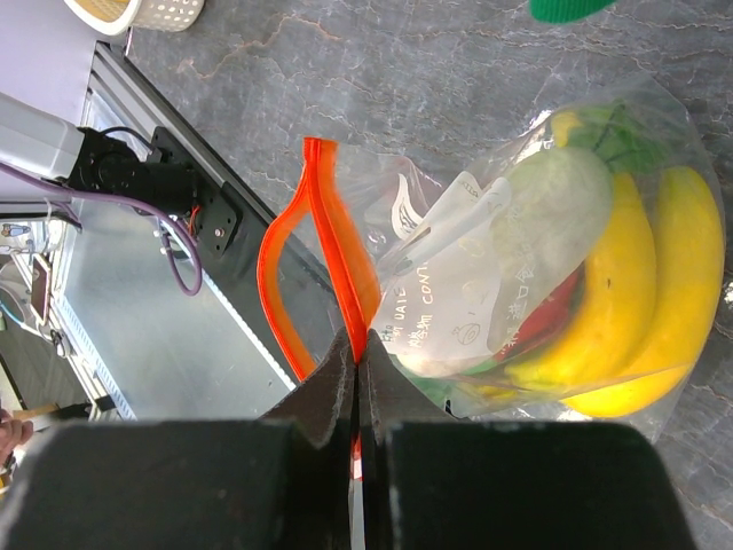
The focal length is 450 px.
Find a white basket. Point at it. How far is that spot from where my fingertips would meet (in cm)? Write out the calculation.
Where the fingertips would meet: pixel (358, 339), depth: about 14.9 cm
White basket: pixel (110, 17), depth: about 49.1 cm
Ahead = object depth - fingertip depth = 49.1 - 14.9 = 34.2 cm
Right of the fingertips: about -27.9 cm
Down from the fingertips: about -30.7 cm
Straight-line distance = sqrt(ahead^2 + right^2 + down^2) = sqrt(34.2^2 + (-27.9)^2 + (-30.7)^2) = 53.8 cm
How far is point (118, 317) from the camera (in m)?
0.741
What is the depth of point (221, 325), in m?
0.567
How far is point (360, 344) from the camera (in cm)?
12.6
